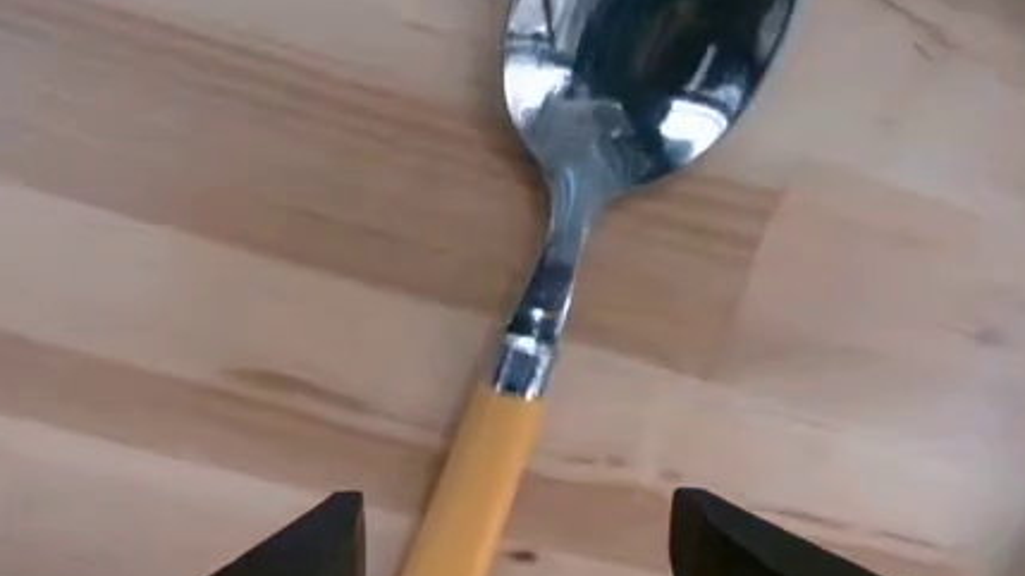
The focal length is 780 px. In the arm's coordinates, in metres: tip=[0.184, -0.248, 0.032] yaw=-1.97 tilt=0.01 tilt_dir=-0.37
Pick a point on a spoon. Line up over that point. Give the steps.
Spoon: pixel (548, 338)
Going straight down, the gripper lands at: (511, 412)
Offset right in the picture ≈ 0.006 m
Offset up in the picture ≈ 0.014 m
Picture right, in the arm's axes = (cos(yaw), sin(yaw)) = (cos(-1.97), sin(-1.97)) = (-0.389, -0.921)
Picture up, in the arm's axes = (-sin(yaw), cos(yaw)) = (0.921, -0.389)
Move = offset right * picture right + offset up * picture up = 0.006 * (-0.389, -0.921) + 0.014 * (0.921, -0.389) = (0.011, -0.011) m
New position = tip + move = (0.184, -0.248) + (0.011, -0.011) = (0.195, -0.259) m
Distance to move = sqrt(0.011^2 + (-0.011)^2) = 0.016 m
Lined up to begin with (within 0.02 m)? 0.016 < 0.02, so yes
